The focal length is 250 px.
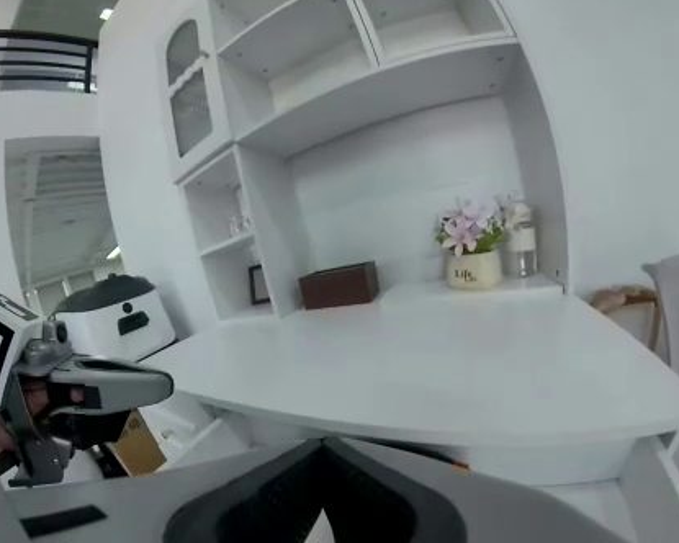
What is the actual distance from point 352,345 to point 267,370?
0.471 feet

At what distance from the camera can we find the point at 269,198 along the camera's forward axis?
2.383ft

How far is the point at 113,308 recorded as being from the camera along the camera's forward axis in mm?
875

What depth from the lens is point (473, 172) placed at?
0.651 metres

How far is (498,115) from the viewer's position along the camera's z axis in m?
0.591

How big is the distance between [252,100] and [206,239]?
0.485 meters

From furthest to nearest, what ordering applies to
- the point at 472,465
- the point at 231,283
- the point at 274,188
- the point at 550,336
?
the point at 231,283 → the point at 274,188 → the point at 550,336 → the point at 472,465

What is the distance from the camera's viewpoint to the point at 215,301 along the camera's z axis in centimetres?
79.1

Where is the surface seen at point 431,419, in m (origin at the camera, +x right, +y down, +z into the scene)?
(0.084, 0.128, 0.188)

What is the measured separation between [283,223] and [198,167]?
1.059ft

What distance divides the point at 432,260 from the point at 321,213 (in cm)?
39.3

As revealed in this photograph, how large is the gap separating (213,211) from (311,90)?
0.538 metres

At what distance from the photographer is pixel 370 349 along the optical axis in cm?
36.4

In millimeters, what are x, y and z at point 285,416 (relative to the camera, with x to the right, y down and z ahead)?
(-59, 158, 237)

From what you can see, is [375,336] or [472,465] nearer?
[472,465]

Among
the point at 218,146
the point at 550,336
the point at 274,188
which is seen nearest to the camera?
the point at 550,336

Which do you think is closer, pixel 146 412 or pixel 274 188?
pixel 146 412

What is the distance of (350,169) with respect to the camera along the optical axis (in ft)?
2.566

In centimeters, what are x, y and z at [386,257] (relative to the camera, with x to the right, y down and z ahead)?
(14.9, -4.6, 78.5)

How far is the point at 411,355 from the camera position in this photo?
1.041 ft

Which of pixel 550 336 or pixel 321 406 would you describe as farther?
pixel 550 336

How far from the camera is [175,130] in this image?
698mm

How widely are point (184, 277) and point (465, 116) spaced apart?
4.524ft
